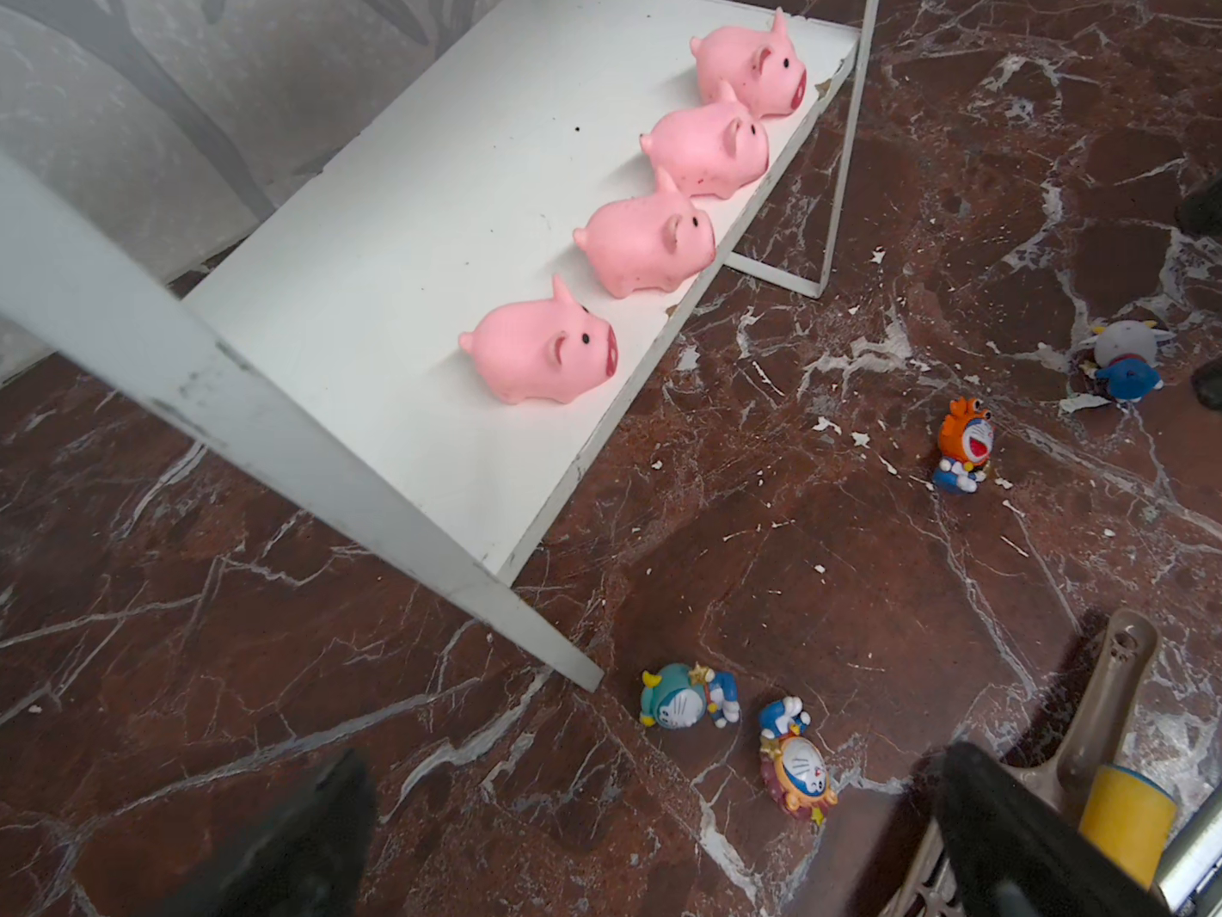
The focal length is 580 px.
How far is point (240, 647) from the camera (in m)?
0.352
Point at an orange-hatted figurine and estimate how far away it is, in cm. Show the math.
Pixel: (965, 431)
Endpoints: (953, 489), (976, 398)
Apparent size = √((976 − 953)² + (489 − 398)²) = 94 px
Real size ≈ 5.2 cm
Distance = focal length × real size / apparent size = 580 × 5.2 / 94 = 32.1 cm
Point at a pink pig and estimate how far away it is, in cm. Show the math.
Pixel: (541, 348)
Endpoints: (487, 382), (596, 317)
Apparent size = √((596 − 487)² + (382 − 317)²) = 127 px
Real size ≈ 4.1 cm
Distance = focal length × real size / apparent size = 580 × 4.1 / 127 = 18.7 cm
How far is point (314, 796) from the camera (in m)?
0.081
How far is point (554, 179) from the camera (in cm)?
25.3
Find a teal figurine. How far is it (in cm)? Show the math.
Pixel: (684, 696)
Endpoints: (641, 696), (738, 696)
Apparent size = 738 − 641 = 97 px
Real size ≈ 4.8 cm
Distance = focal length × real size / apparent size = 580 × 4.8 / 97 = 28.7 cm
